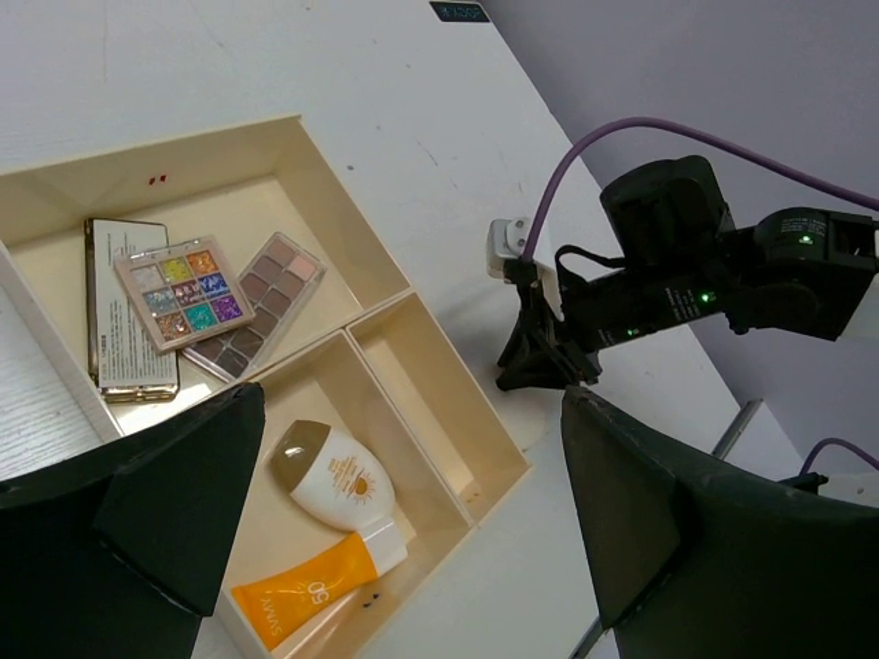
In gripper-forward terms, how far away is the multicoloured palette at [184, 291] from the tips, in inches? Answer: Roughly 7 inches.
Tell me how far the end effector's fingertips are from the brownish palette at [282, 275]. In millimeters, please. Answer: The gap is 311 millimeters.
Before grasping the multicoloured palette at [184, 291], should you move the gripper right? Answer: No.
